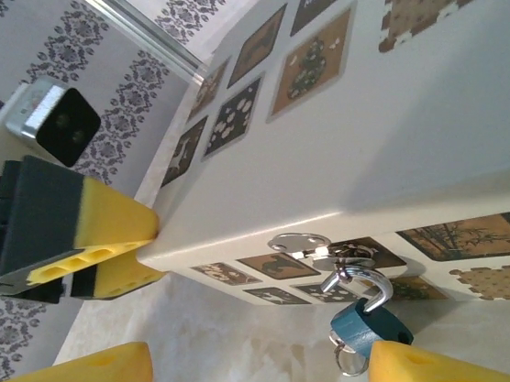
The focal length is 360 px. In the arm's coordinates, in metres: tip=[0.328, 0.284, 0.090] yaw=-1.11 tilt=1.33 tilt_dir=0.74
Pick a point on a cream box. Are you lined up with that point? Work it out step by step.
Cream box: at (405, 137)
Going straight down, the gripper lands at: (261, 359)
Gap right in the picture ≈ 0.057 m
Gap up in the picture ≈ 0.031 m
Picture right, in the arm's axes = (cos(yaw), sin(yaw)) = (cos(-1.11), sin(-1.11)) = (0.445, -0.896)
Picture up, in the arm's axes = (-sin(yaw), cos(yaw)) = (0.896, 0.445)
Move = gap right × picture right + gap up × picture up = 0.057 × (0.445, -0.896) + 0.031 × (0.896, 0.445) = (0.053, -0.037) m
Goal = tip + move = (0.328, 0.284) + (0.053, -0.037) = (0.381, 0.247) m
Length of the move = √(0.053² + (-0.037)²) = 0.065 m
Lined up (within 0.02 m)? 0.065 ≥ 0.02, so no
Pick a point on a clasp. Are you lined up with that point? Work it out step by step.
Clasp: at (318, 247)
Going straight down, the gripper lands at: (261, 359)
Gap right in the picture ≈ 0.016 m
Gap up in the picture ≈ 0.033 m
Picture right, in the arm's axes = (cos(yaw), sin(yaw)) = (cos(-1.11), sin(-1.11)) = (0.445, -0.896)
Picture up, in the arm's axes = (-sin(yaw), cos(yaw)) = (0.896, 0.445)
Move = gap right × picture right + gap up × picture up = 0.016 × (0.445, -0.896) + 0.033 × (0.896, 0.445) = (0.037, 0.000) m
Goal = tip + move = (0.328, 0.284) + (0.037, 0.000) = (0.365, 0.284) m
Length of the move = √(0.037² + 0.000²) = 0.037 m
Lined up (within 0.02 m)? 0.037 ≥ 0.02, so no
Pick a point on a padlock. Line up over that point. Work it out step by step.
Padlock: at (367, 327)
Going straight down, the gripper lands at: (261, 359)
Gap right in the picture ≈ 0.003 m
Gap up in the picture ≈ 0.024 m
Picture right, in the arm's axes = (cos(yaw), sin(yaw)) = (cos(-1.11), sin(-1.11)) = (0.445, -0.896)
Picture up, in the arm's axes = (-sin(yaw), cos(yaw)) = (0.896, 0.445)
Move = gap right × picture right + gap up × picture up = 0.003 × (0.445, -0.896) + 0.024 × (0.896, 0.445) = (0.023, 0.008) m
Goal = tip + move = (0.328, 0.284) + (0.023, 0.008) = (0.351, 0.292) m
Length of the move = √(0.023² + 0.008²) = 0.024 m
Lined up before moving (within 0.02 m)? 0.024 ≥ 0.02, so no
